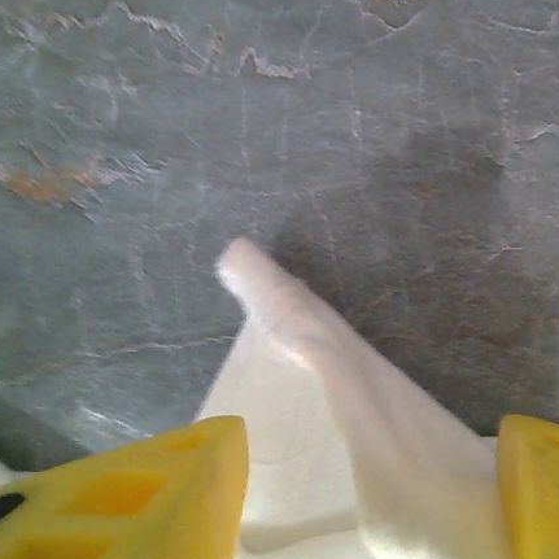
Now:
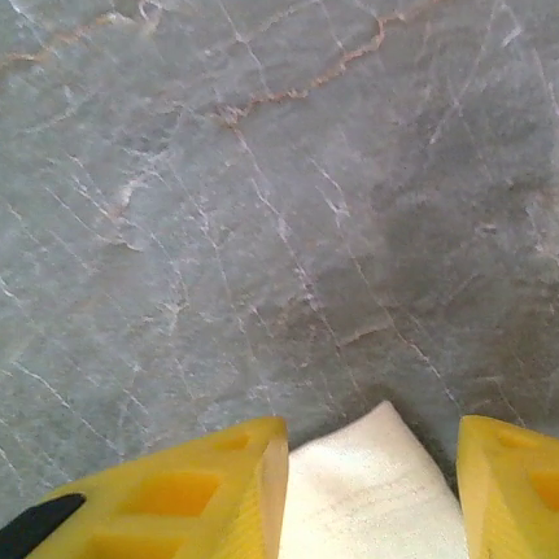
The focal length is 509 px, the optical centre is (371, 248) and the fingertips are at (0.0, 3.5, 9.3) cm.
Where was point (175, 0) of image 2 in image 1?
out of view
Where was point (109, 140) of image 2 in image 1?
out of view
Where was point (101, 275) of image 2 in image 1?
[459, 178]
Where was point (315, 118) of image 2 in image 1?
out of view
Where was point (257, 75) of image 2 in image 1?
out of view
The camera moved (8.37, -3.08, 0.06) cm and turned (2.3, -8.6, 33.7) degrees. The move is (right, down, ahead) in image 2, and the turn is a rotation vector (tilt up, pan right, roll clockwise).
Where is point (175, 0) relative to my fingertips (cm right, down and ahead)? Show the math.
Same point in image 1: out of view, so can't triangulate
Depth by eye ≈ 9.6 cm
Right of the camera = (x - centre x) × depth / focal length = (175 - 371) × 9.6 / 509 = -3.7 cm
Down from the camera = (y - centre y) × depth / focal length = (0 - 248) × 9.6 / 509 = -4.7 cm
Offset = (right, down, depth) - fingertips = (-3.7, -4.7, 9.6) - (0.0, 3.5, 9.3) = (-3.7, -8.2, 0.3) cm
Between the fingers? no
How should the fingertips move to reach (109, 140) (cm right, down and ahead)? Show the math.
Same point in image 1: out of view, so can't triangulate
Depth by eye ≈ 10.4 cm
Right of the camera = (x - centre x) × depth / focal length = (109 - 371) × 10.4 / 509 = -5.4 cm
Down from the camera = (y - centre y) × depth / focal length = (140 - 248) × 10.4 / 509 = -2.2 cm
Offset = (right, down, depth) - fingertips = (-5.4, -2.2, 10.4) - (0.0, 3.5, 9.3) = (-5.4, -5.7, 1.1) cm
Between the fingers? no
